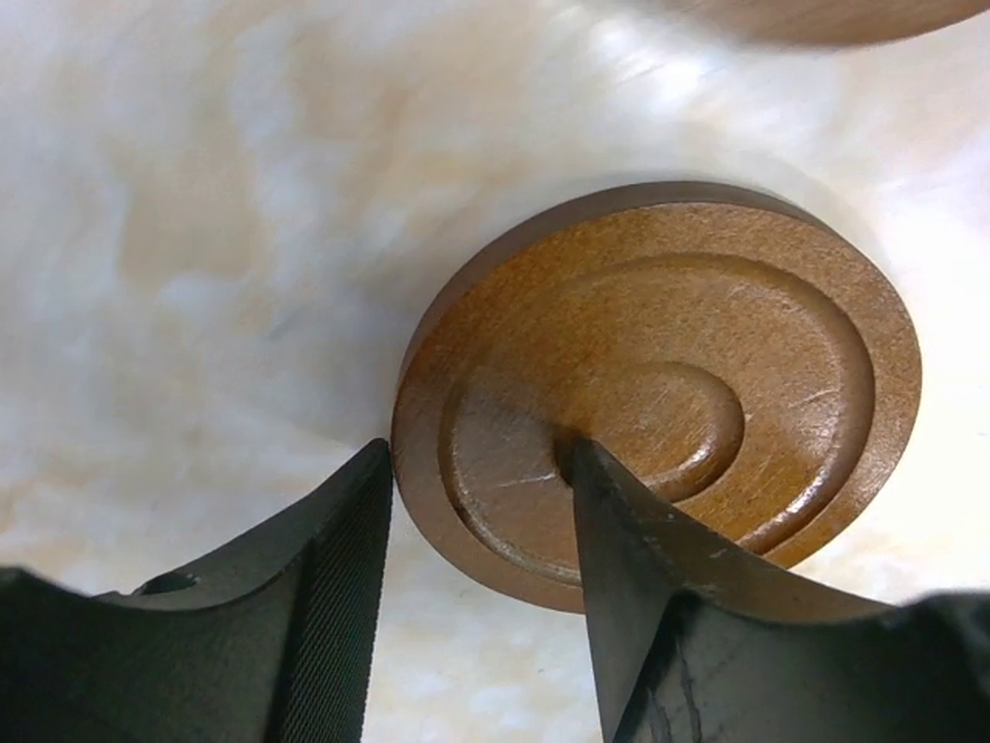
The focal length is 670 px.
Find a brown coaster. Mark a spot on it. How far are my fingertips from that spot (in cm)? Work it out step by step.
Where the fingertips would meet: at (481, 458), depth ≈ 14.9 cm
Brown coaster: at (673, 324), depth ≈ 12.9 cm
Forward = object depth − fingertip depth = 12.9 − 14.9 = -2.0 cm
Right of the fingertips ≈ 3.7 cm
Down from the fingertips ≈ -2.8 cm
Straight-line distance = √(forward² + right² + down²) = √((-2.0)² + 3.7² + (-2.8)²) = 5.1 cm
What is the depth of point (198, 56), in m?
0.11
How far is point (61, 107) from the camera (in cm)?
11.1
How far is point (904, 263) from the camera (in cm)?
12.9
